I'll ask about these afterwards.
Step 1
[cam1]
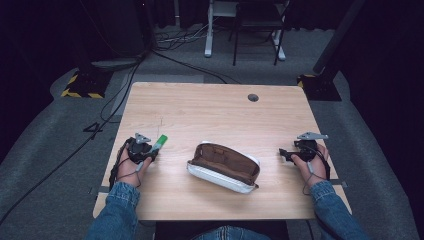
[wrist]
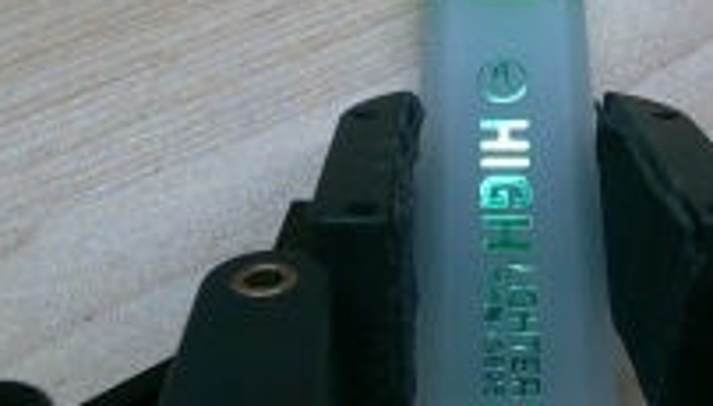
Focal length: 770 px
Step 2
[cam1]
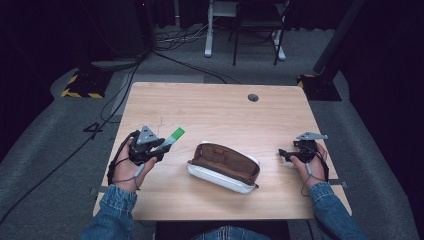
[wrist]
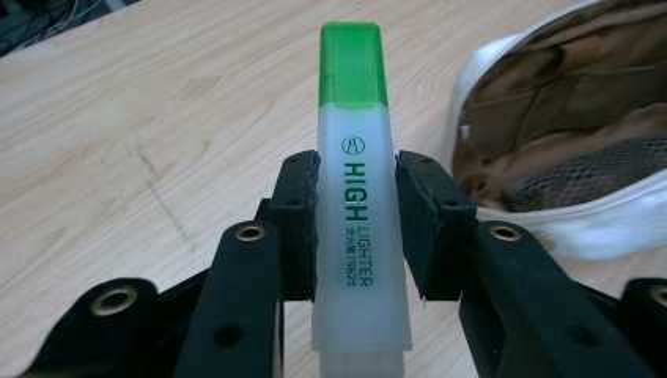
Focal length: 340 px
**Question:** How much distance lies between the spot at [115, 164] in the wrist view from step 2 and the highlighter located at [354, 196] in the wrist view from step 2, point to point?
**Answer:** About 248 mm

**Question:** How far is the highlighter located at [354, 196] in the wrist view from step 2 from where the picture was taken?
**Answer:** About 93 mm

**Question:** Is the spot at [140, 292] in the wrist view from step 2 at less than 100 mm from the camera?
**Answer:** Yep

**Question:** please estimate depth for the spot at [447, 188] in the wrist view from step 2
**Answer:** About 84 mm

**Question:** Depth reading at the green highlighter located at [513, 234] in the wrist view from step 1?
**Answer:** About 88 mm

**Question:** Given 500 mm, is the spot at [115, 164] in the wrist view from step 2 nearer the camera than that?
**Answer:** Yep

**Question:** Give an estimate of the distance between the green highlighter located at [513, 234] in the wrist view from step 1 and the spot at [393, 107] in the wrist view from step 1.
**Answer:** About 22 mm

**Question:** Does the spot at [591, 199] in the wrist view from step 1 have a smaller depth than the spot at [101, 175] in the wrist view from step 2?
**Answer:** Yep

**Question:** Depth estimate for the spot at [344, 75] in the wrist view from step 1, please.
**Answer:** About 122 mm

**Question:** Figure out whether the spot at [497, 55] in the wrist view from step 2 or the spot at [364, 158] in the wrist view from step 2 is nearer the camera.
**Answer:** The spot at [364, 158] in the wrist view from step 2

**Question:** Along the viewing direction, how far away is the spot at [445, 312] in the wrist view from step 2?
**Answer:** About 198 mm

